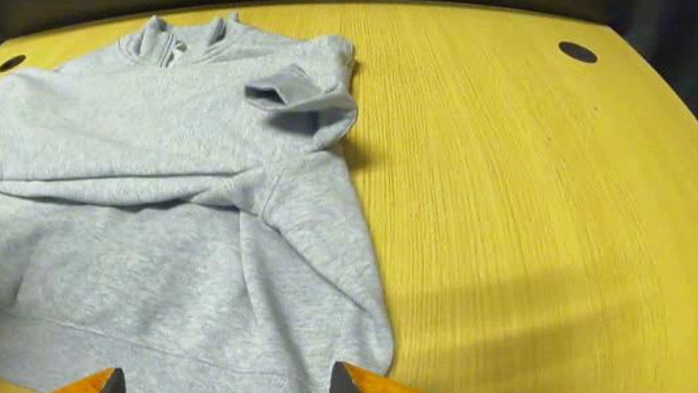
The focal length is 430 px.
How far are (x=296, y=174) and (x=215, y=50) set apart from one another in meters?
0.250

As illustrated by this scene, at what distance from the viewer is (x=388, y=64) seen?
1.386 ft

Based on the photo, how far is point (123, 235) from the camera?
0.806 feet

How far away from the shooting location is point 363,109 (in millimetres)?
363

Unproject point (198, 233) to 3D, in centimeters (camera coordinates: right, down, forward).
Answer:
(-9.4, 2.7, 25.2)

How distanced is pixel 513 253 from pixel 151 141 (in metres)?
0.286

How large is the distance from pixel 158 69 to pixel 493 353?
1.337 feet

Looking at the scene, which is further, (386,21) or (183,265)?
(386,21)

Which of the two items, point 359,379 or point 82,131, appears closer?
point 359,379

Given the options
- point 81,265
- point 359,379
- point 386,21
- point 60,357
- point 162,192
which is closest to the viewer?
point 359,379

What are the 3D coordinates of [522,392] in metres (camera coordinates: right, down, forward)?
(0.105, 0.117, 0.196)

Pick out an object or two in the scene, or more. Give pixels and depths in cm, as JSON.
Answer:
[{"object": "grey sweatshirt", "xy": [155, 243], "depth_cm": 24.3}, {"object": "yellow wooden table", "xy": [560, 243], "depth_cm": 26.6}]

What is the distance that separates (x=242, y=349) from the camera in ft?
0.670

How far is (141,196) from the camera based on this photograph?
0.850ft

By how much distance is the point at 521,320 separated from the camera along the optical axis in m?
0.227

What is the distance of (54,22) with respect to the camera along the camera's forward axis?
0.522 metres

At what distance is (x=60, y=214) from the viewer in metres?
0.254

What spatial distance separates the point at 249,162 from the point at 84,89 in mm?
255
